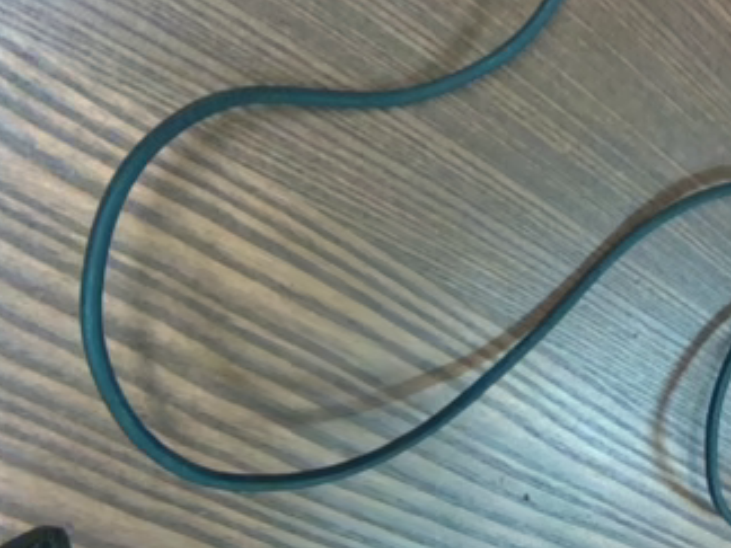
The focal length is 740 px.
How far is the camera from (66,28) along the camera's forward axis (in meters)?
0.167

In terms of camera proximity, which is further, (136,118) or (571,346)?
(571,346)

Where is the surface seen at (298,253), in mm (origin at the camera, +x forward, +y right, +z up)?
(194, -17, 5)

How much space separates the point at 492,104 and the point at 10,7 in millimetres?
117

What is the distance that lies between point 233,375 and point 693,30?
173 mm

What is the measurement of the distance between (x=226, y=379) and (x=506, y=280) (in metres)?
0.085

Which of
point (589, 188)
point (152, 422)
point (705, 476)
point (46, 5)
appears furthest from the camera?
point (705, 476)

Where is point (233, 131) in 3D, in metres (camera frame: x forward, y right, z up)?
(0.182, -0.031, 0.034)

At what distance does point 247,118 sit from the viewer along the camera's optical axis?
0.183 meters

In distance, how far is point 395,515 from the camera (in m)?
0.218

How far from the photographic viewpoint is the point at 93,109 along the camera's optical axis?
0.172 meters

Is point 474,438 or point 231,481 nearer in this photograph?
point 231,481

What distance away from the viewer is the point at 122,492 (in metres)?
0.189

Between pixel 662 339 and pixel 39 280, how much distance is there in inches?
7.44

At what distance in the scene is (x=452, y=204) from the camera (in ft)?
0.674

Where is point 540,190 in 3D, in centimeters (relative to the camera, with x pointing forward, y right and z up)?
(21.5, 5.2, 2.5)

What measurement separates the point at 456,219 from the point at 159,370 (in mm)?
89

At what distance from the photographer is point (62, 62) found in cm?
16.8

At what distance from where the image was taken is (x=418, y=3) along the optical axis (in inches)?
7.57

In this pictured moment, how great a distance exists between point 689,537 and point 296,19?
0.229m

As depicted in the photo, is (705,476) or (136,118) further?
(705,476)

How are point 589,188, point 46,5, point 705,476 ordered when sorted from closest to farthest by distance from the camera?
point 46,5 → point 589,188 → point 705,476

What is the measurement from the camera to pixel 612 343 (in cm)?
23.4
